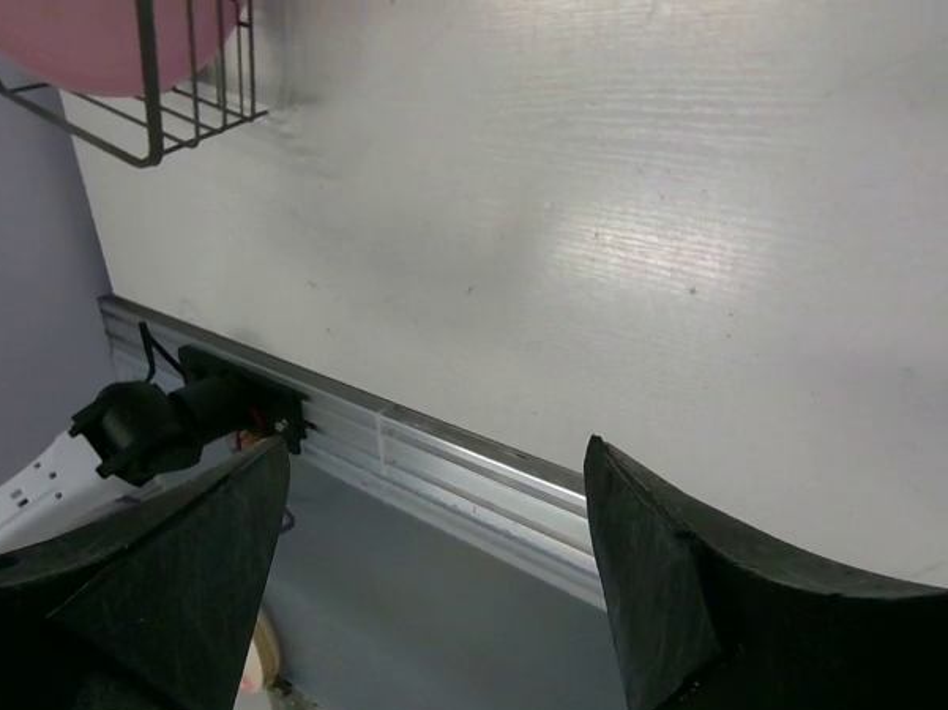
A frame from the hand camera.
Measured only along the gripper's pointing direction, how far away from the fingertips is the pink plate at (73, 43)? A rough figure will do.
That'd be 31 centimetres.
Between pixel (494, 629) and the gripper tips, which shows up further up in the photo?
The gripper tips are further up in the photo.
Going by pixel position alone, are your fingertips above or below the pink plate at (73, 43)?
The fingertips appear below the pink plate at (73, 43) in the photo.
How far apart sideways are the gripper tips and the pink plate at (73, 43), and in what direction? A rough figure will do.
Best guess: 23 centimetres to the left.
